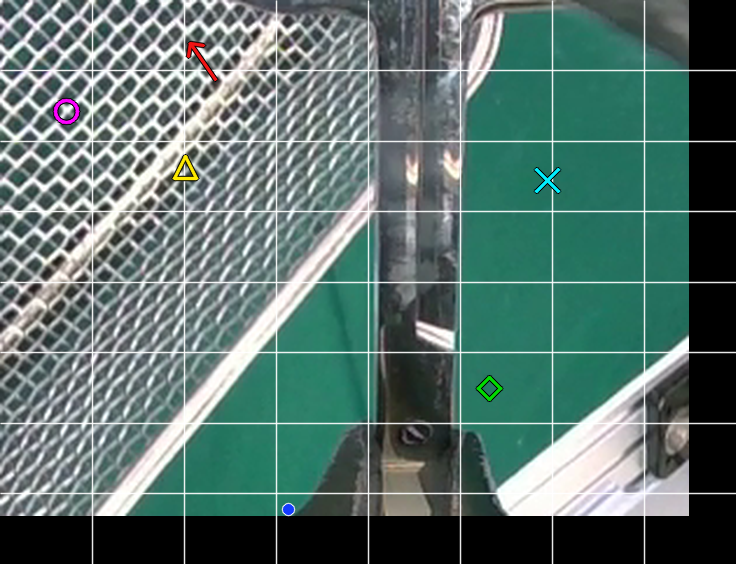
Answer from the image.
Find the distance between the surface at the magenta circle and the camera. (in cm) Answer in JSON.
{"estimate_cm": 26.4}
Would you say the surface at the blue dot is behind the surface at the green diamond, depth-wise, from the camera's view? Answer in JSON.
{"estimate": false}
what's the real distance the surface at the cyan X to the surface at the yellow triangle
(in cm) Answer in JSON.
{"estimate_cm": 17.3}
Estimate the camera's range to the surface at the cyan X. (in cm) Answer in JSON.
{"estimate_cm": 39.6}
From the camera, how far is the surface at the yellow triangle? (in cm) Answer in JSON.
{"estimate_cm": 29.0}
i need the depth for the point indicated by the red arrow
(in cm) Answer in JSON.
{"estimate_cm": 28.0}
